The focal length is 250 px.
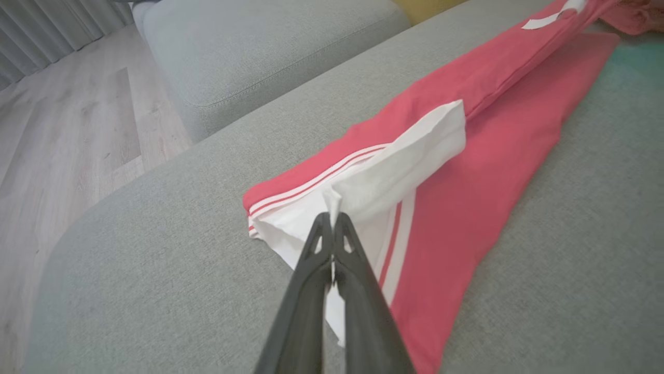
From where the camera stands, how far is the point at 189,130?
0.532 meters

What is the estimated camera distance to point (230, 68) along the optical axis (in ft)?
1.620

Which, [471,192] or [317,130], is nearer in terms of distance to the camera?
[471,192]

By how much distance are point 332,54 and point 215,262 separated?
477mm

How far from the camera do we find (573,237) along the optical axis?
0.563 ft

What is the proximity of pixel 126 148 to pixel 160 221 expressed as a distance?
1.097 metres

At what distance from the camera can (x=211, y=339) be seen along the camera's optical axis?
0.587ft

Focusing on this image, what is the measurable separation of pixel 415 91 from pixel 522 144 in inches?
3.94

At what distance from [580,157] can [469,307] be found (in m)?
0.161

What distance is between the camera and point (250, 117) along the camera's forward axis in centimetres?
36.2

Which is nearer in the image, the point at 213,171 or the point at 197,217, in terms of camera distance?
the point at 197,217

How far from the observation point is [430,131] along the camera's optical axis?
0.142 m

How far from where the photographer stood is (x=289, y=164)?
0.852ft

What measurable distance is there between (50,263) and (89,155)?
115.1cm

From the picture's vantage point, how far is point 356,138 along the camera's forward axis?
0.743 ft

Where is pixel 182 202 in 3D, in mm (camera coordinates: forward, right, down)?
(269, -159, 5)

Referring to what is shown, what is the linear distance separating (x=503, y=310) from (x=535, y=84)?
20.8 cm

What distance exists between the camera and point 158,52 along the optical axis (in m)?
0.707

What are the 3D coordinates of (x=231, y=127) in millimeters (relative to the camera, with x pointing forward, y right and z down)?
(361, -144, -102)

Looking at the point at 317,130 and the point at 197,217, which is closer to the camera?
the point at 197,217

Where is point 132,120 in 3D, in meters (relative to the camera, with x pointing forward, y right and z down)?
(1.206, -0.972, -0.378)

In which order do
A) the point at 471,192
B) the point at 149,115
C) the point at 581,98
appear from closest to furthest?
1. the point at 471,192
2. the point at 581,98
3. the point at 149,115

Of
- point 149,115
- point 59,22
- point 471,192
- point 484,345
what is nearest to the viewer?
point 484,345
